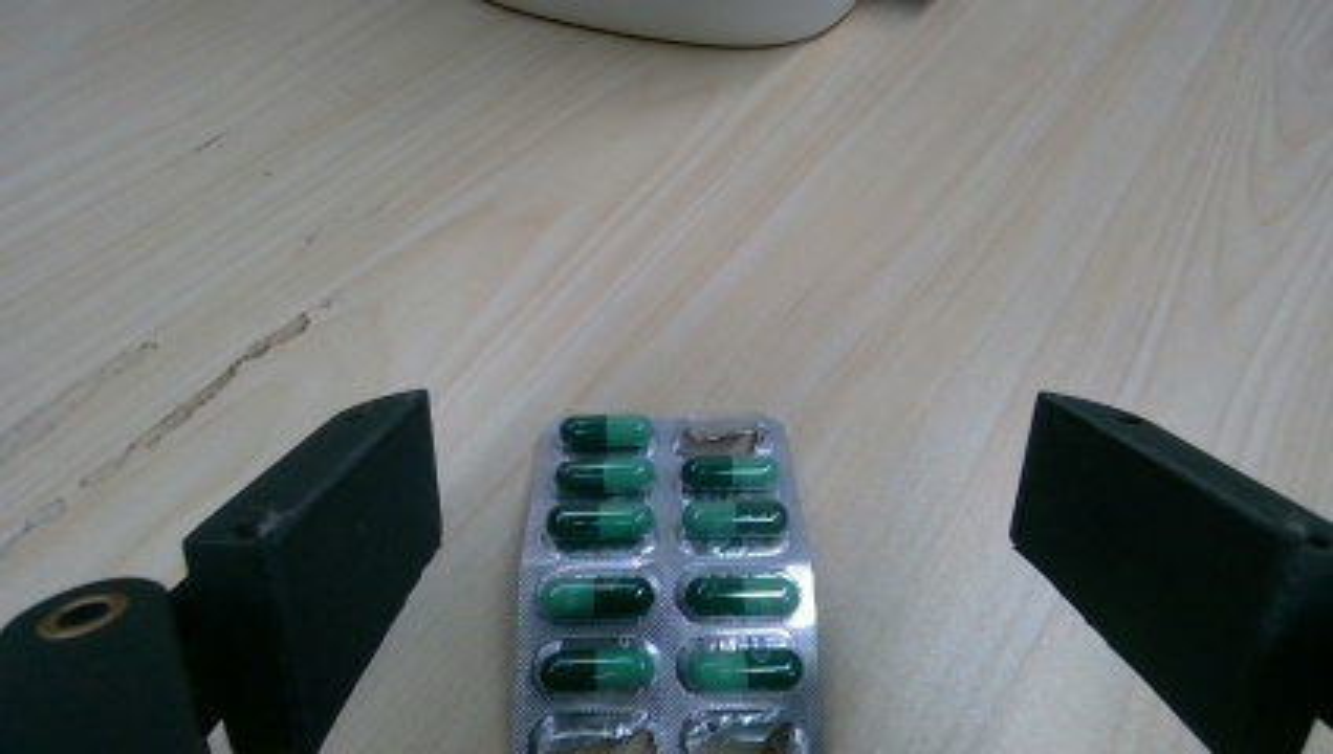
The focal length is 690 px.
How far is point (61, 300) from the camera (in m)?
0.181
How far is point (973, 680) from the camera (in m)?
0.138
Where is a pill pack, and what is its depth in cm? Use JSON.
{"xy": [668, 664], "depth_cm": 13.1}
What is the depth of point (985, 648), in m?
0.141
